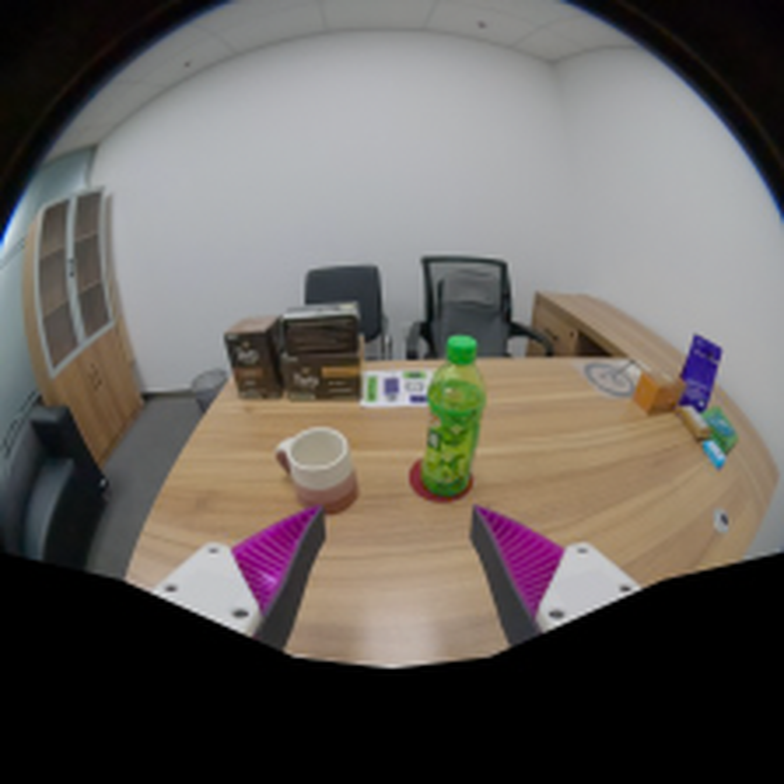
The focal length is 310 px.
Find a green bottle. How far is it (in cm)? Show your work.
Pixel: (453, 414)
Edges: (431, 414), (480, 421)
Apparent size = √((480 - 431)² + (421 - 414)²) = 49 px
True size ≈ 5.3 cm
Depth = focal length · true size / apparent size = 310 · 5.3 / 49 = 33.5 cm
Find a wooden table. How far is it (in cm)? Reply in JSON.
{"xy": [404, 561], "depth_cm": 30.2}
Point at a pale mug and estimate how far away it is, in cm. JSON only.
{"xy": [316, 456], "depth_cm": 39.3}
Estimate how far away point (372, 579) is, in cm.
28.4
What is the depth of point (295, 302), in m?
1.716
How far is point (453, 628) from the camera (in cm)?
22.8
